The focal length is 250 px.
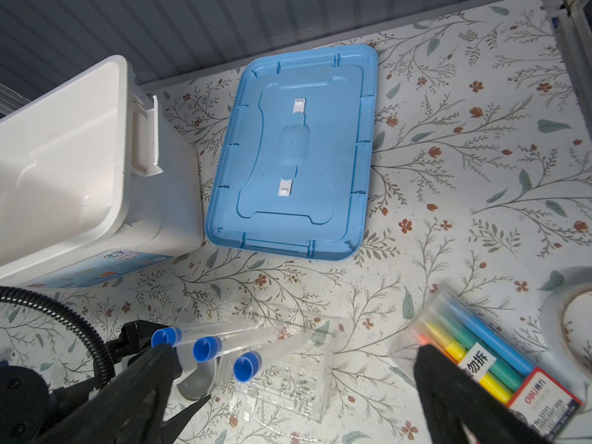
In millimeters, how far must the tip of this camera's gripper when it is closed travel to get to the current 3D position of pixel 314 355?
243

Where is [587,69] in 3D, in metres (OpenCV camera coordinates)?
(0.384, -0.188, 0.326)

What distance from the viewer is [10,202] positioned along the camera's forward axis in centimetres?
40.3

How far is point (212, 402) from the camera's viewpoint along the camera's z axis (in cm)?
33.4

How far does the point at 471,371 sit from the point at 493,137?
264mm

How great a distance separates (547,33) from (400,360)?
45.0 cm

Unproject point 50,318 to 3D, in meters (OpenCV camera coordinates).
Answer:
(-0.448, 0.166, 0.456)

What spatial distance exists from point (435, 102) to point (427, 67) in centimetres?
6.0

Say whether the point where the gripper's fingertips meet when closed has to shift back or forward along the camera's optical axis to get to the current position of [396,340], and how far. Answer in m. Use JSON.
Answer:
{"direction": "forward", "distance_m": 0.197}

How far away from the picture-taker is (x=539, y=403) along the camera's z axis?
0.231 m

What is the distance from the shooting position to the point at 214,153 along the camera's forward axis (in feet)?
1.479

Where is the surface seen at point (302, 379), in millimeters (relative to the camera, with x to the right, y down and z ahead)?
(8, 181, 310)

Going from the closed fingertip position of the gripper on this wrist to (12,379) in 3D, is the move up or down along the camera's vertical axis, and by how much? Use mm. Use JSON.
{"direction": "down", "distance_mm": 52}

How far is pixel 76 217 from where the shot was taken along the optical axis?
49.5cm

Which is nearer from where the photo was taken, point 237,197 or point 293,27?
point 237,197

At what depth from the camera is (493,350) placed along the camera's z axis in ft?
0.843

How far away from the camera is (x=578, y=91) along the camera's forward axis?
1.010ft

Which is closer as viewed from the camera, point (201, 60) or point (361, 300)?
point (361, 300)

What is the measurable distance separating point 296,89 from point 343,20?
6.14 inches

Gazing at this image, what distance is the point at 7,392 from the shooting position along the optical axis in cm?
16.3

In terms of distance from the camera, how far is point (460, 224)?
305 millimetres

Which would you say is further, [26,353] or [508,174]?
[26,353]

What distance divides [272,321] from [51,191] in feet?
1.557

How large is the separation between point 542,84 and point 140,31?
66.8 centimetres

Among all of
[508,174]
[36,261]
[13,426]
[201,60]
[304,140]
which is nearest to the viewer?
[13,426]

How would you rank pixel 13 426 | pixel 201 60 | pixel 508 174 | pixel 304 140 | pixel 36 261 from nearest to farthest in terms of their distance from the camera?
pixel 13 426
pixel 36 261
pixel 508 174
pixel 304 140
pixel 201 60

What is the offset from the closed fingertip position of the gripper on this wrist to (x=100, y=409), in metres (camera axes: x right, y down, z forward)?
(-0.049, -0.003, -0.031)
